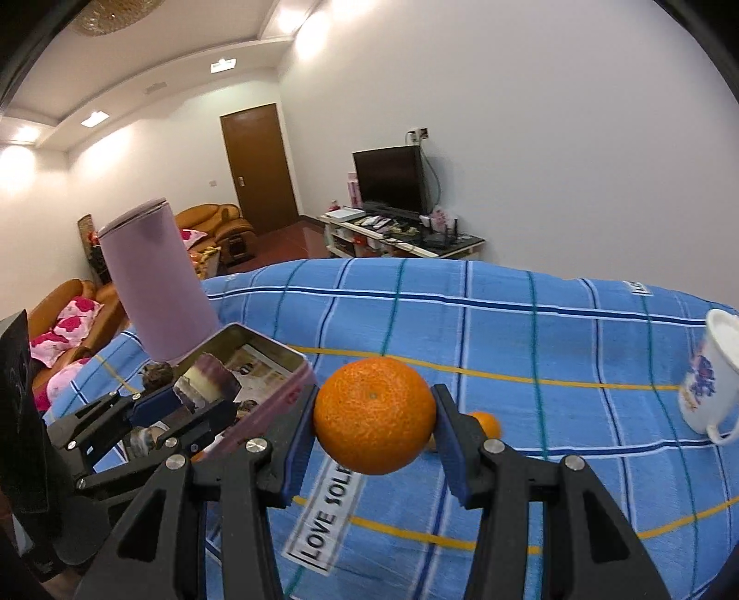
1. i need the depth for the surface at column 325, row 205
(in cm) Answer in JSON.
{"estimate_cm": 321.9}
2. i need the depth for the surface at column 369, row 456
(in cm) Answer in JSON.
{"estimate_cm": 8.6}
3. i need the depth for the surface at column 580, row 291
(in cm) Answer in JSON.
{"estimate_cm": 25.0}
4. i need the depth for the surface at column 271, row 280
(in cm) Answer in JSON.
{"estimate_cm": 39.3}
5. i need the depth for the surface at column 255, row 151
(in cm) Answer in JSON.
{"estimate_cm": 342.1}
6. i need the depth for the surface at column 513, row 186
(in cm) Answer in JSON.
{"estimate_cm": 114.2}
